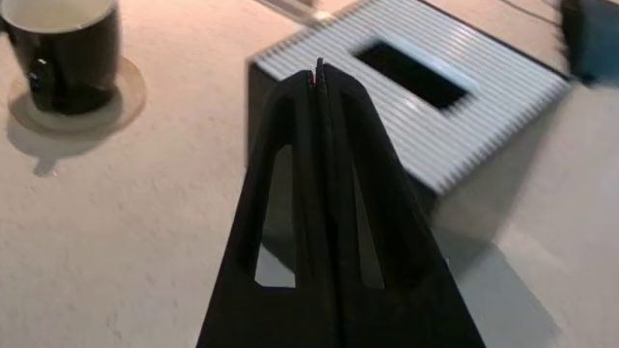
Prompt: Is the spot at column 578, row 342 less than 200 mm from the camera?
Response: No

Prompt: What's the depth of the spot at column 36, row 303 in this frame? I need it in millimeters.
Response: Approximately 398 mm.

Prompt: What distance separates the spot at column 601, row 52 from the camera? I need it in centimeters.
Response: About 59.9 cm.

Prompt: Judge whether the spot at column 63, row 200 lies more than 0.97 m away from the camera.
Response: No

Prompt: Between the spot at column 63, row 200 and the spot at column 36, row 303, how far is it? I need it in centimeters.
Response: I'd say 8.5 cm.

